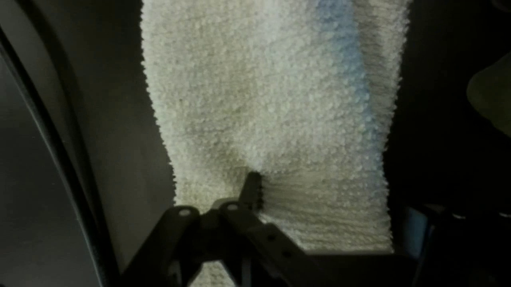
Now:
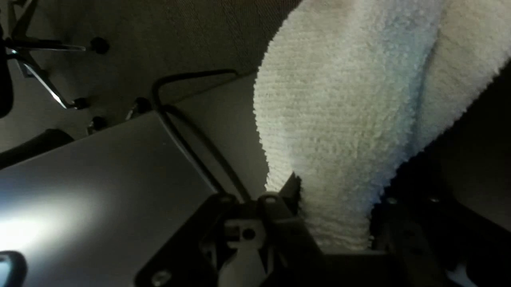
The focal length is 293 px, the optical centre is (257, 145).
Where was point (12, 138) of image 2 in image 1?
out of view
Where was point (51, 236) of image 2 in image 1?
out of view
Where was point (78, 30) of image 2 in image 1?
out of view
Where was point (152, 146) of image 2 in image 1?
out of view
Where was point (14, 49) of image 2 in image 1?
out of view
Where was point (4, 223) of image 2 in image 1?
out of view
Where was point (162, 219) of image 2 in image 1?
out of view
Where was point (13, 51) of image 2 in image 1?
out of view
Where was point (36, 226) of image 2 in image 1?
out of view
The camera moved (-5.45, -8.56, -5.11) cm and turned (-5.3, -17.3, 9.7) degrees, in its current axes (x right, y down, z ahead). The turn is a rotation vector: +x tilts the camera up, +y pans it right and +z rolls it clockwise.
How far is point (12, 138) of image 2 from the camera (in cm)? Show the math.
Match in image 1: out of view, so can't triangulate
Depth by eye ≈ 204.4 cm
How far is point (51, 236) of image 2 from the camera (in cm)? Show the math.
Match in image 1: out of view, so can't triangulate
Depth by eye ≈ 50.1 cm
